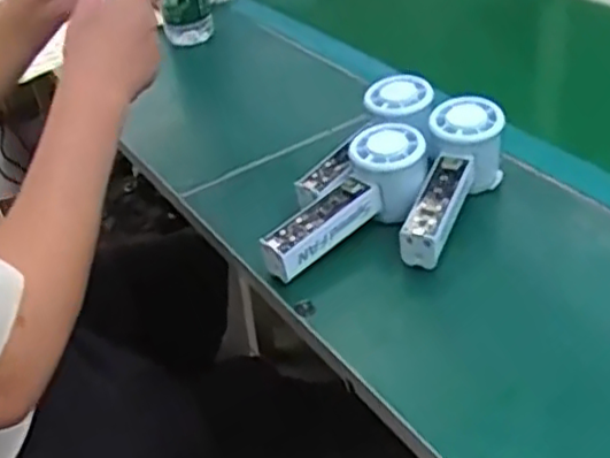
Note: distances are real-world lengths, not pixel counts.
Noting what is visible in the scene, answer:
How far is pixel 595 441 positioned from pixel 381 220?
230mm

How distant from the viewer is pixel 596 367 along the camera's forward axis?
59.3 cm

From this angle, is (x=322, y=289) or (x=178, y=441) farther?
(x=178, y=441)

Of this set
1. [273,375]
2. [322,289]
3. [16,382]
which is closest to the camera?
[16,382]

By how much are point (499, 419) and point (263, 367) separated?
0.471 meters

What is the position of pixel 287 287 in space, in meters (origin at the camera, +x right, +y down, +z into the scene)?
(-0.013, 0.043, 0.562)

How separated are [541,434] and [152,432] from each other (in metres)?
0.448

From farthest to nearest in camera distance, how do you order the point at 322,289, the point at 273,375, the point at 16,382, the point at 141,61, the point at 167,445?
the point at 273,375 → the point at 167,445 → the point at 141,61 → the point at 322,289 → the point at 16,382

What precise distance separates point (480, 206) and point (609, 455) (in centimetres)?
21.1

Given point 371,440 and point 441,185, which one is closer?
point 441,185

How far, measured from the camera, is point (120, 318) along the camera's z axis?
0.859 m

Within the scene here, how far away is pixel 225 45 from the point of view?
1.042m

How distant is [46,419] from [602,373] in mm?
533

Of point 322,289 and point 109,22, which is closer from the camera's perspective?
point 322,289

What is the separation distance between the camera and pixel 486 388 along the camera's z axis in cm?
57.9

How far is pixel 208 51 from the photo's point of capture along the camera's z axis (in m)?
1.022

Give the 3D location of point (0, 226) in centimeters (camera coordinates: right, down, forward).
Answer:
(-22.8, -0.2, 56.4)

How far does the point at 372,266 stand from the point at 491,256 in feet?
0.341

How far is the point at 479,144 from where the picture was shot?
0.615 metres

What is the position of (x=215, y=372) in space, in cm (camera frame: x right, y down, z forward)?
(-10.9, 17.4, 92.4)

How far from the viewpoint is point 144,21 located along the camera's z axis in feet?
2.064

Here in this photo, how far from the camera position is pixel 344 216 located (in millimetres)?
575

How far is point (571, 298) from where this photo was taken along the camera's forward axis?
0.598 metres
